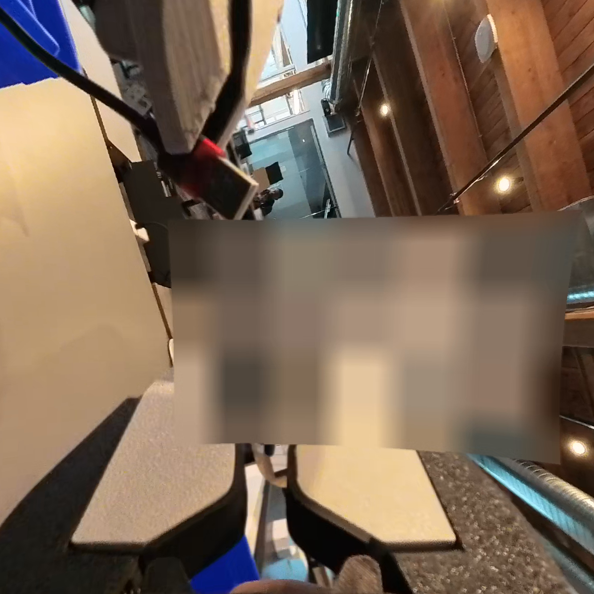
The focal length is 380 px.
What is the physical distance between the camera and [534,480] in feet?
12.970

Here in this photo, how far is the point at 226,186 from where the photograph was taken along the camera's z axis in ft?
0.348

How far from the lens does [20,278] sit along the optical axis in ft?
1.068

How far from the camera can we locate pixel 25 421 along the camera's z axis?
0.872 feet

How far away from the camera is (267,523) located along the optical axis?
52.1 cm

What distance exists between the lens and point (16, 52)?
33.0 centimetres

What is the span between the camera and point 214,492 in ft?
0.213

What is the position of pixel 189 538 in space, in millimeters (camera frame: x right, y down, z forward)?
(-19, 43, 59)

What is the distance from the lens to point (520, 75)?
3.404 meters

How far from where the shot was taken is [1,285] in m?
0.301

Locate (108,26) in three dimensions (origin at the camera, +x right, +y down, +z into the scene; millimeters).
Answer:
(-62, -83, 134)
